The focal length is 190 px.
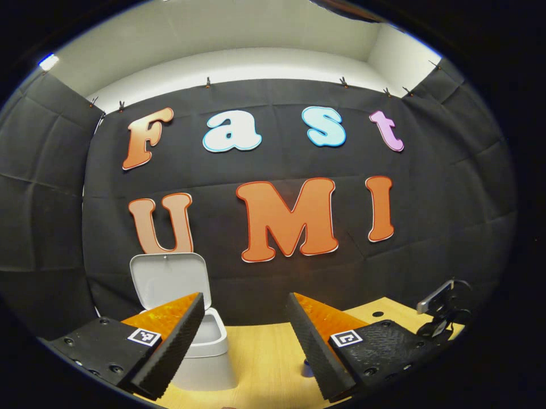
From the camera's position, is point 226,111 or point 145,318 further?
point 226,111

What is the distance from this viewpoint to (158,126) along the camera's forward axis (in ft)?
2.260

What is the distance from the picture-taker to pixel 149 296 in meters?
0.344

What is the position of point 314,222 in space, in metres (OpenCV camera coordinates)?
(0.162, 0.079, 0.684)

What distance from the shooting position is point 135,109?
0.688 meters

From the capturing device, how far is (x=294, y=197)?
0.687 m

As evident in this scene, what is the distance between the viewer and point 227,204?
67.1cm

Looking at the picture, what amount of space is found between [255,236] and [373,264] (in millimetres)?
576

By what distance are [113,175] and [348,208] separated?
1.110m

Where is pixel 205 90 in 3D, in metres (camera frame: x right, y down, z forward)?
(-0.326, -0.700, 0.739)

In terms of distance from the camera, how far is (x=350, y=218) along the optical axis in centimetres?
71.6

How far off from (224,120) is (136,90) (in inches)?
33.80

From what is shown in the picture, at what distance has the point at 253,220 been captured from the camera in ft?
2.192

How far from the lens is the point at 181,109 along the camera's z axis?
2.327 ft

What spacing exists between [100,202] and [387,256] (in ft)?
4.728

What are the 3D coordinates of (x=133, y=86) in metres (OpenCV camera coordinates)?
(-0.952, -1.016, 0.749)

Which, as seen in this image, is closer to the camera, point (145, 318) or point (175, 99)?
point (145, 318)

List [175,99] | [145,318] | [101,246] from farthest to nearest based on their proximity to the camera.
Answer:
1. [175,99]
2. [101,246]
3. [145,318]

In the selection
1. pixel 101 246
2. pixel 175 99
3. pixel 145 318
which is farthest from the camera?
pixel 175 99

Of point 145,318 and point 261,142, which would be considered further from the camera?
point 261,142

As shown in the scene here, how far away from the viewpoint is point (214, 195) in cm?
66.8

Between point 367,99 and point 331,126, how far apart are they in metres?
0.446

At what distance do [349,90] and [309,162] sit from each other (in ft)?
2.203
